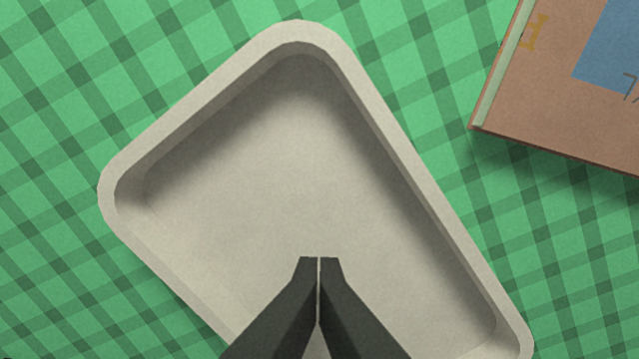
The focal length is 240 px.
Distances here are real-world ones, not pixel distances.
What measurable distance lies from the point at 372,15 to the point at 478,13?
45 millimetres

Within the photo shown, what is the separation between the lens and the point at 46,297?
0.437 feet

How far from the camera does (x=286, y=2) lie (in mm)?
100

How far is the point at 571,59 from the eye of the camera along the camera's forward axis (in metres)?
0.10

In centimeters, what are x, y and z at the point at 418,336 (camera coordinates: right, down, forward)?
(5.8, 9.1, 13.7)

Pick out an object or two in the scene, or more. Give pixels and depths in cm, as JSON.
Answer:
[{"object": "tray", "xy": [304, 191], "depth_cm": 11.6}]

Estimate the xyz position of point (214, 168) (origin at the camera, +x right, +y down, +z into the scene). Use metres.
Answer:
(-0.050, -0.005, 0.113)

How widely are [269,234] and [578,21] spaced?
0.518 feet

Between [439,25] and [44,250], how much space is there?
0.23m

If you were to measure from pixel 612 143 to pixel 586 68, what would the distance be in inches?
1.41

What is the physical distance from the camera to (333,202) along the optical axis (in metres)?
0.12

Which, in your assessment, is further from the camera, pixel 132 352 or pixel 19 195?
pixel 132 352

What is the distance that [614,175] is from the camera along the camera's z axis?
0.12 m

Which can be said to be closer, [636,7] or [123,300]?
[636,7]

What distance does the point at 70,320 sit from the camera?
13.7cm

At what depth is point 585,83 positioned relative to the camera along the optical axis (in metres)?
0.10

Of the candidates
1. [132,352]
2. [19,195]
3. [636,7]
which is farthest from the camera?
[132,352]

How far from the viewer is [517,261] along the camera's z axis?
129 millimetres
